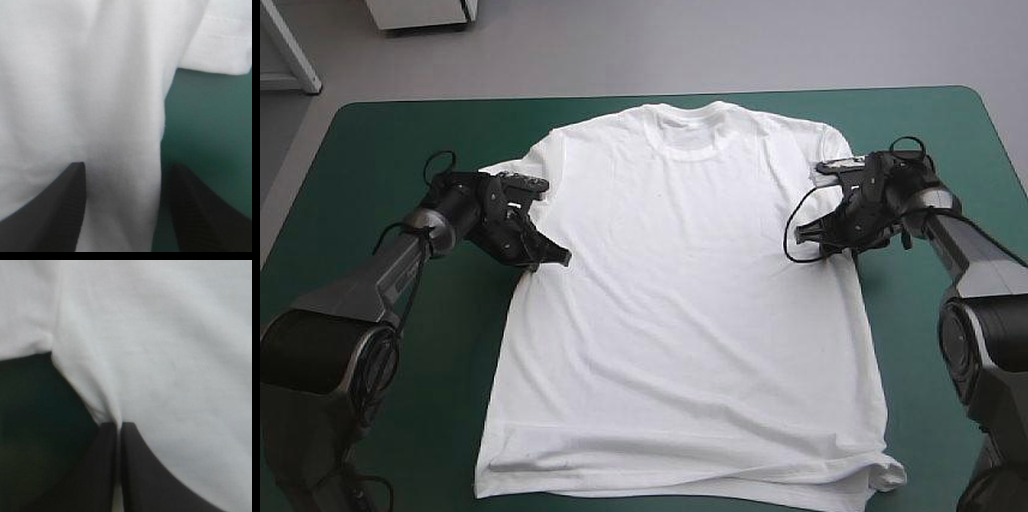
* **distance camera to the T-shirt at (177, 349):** 124 mm
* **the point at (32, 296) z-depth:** 114 mm
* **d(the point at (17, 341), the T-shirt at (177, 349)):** 73 mm
